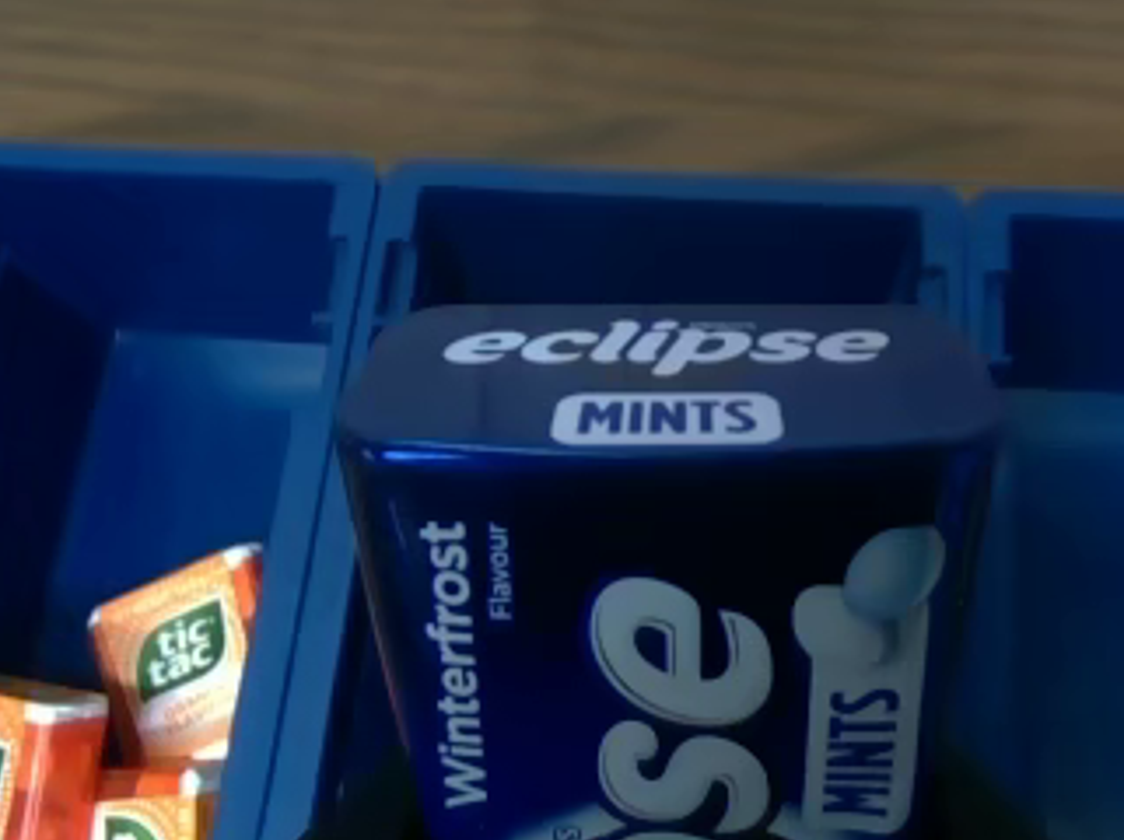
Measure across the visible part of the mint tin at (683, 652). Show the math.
True size: about 3.2 cm
Edge pixels: (383, 652), (950, 652)
Size in the image = 950 - 383 = 567 px
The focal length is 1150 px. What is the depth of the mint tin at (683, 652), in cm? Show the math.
Distance from the camera = focal length * true size / size in the image = 1150 * 3.2 / 567 = 6.5 cm
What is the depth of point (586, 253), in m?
0.215
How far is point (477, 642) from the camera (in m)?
0.063
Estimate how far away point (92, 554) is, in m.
0.256
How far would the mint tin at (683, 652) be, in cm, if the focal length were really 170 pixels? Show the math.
Distance from the camera = focal length * true size / size in the image = 170 * 3.2 / 567 = 1.0 cm
